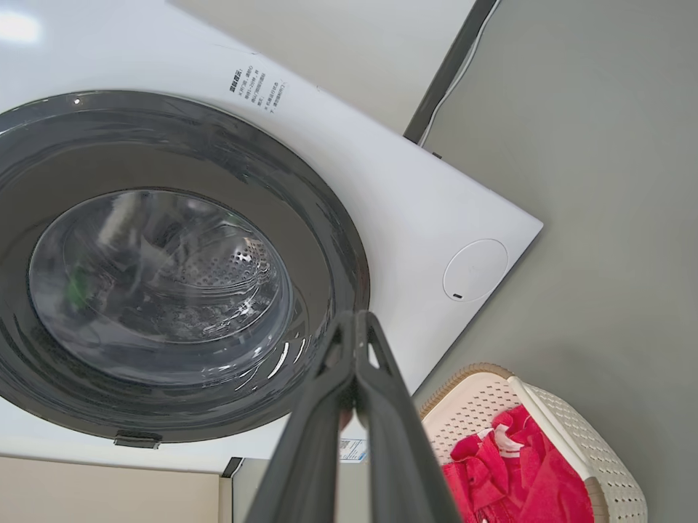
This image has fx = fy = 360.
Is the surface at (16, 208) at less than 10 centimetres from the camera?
No
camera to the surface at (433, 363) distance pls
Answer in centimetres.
The surface at (433, 363) sits about 61.0 centimetres away.
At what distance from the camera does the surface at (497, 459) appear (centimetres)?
The surface at (497, 459) sits about 44.1 centimetres away.
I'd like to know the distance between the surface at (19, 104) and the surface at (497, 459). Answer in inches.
That's roughly 24.5 inches.
